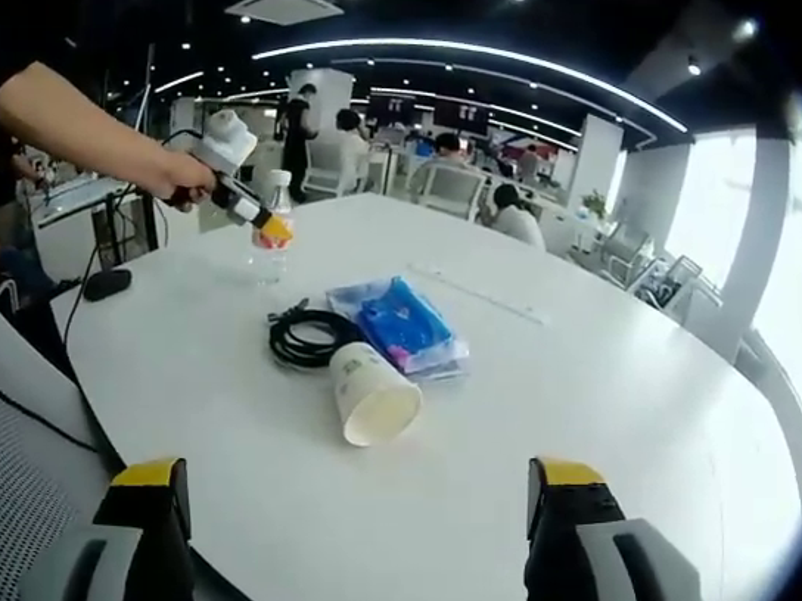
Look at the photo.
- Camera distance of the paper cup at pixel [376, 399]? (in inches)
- 9.8in
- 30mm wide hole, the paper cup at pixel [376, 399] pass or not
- no
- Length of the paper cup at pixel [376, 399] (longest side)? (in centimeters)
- 9.6cm
